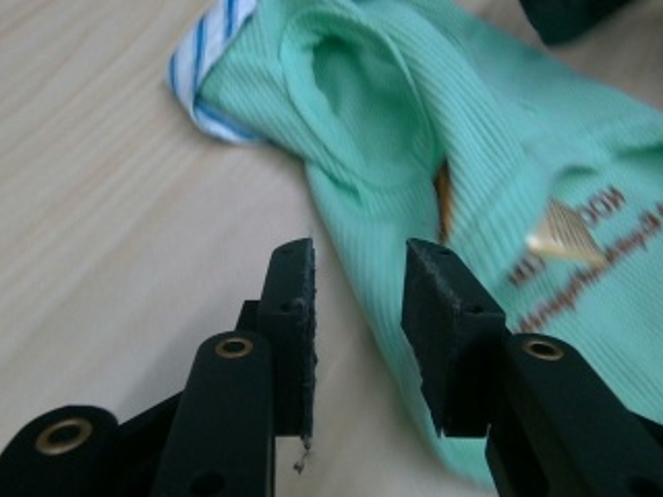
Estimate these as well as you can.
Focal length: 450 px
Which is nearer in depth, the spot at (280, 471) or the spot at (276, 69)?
The spot at (280, 471)
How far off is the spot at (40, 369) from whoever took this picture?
13.9cm
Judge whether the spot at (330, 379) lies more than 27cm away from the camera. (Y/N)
N
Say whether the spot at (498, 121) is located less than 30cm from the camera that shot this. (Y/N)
Y
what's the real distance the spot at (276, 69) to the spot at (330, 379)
11.7cm
